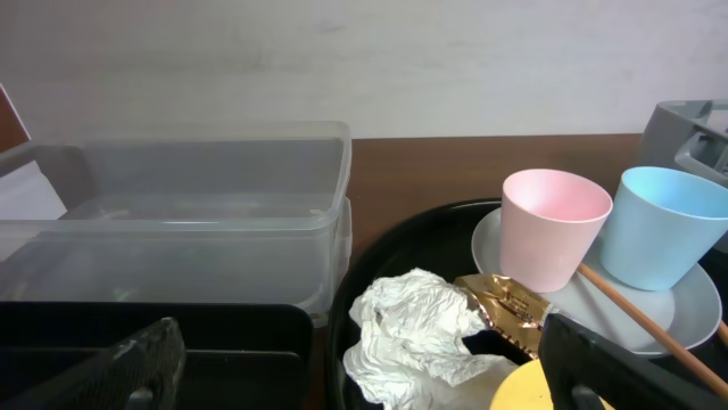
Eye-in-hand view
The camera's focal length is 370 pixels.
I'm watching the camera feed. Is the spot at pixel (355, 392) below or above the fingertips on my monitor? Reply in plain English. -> The spot at pixel (355, 392) appears below the fingertips in the 2D image.
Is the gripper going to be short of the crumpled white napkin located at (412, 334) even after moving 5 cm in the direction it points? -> yes
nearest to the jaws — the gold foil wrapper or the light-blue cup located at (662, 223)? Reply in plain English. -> Looking at the gold foil wrapper and the light-blue cup located at (662, 223), the one closer to the robot's fingers is the gold foil wrapper.
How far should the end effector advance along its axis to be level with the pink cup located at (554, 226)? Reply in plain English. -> The along-axis distance from the fingertips to the pink cup located at (554, 226) works out to 16.0 cm.
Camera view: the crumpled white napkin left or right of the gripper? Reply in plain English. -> With the gripper as reference, the crumpled white napkin sits to the right.
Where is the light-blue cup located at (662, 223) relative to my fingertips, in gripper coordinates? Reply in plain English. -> In the end effector's own frame, reaching the light-blue cup located at (662, 223) takes a move of 21.9 cm to the right, 5.7 cm down and 16.5 cm forward.
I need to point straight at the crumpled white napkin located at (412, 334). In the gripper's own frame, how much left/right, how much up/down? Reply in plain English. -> To line the gripper up with the crumpled white napkin located at (412, 334) in its own frame, it should move 3.3 cm to the right and 11.7 cm down.
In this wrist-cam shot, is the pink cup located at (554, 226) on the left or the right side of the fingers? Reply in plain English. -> In this image, the pink cup located at (554, 226) sits on the gripper's right.
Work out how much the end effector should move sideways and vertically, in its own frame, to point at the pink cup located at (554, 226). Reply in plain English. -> To line the gripper up with the pink cup located at (554, 226) in its own frame, it should move 13.7 cm to the right and 5.7 cm down.
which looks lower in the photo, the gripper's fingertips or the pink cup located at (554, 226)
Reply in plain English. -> In the photo, the gripper's fingertips appear lower than the pink cup located at (554, 226).
